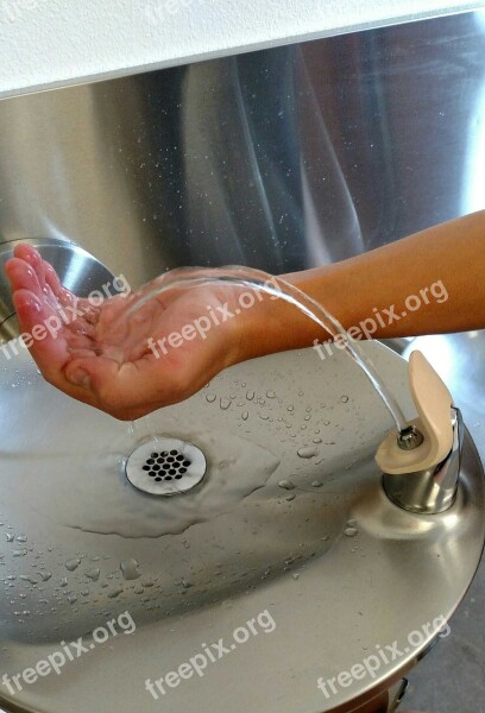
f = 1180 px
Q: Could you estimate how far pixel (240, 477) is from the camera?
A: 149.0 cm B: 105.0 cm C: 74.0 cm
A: C
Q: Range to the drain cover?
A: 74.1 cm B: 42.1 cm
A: A
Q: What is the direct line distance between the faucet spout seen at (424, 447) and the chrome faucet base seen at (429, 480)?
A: 1.9 cm
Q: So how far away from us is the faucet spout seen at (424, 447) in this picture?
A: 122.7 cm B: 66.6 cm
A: B
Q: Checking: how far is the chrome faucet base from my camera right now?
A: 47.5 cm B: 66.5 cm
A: B
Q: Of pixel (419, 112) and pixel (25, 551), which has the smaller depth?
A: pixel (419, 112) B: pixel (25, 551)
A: B
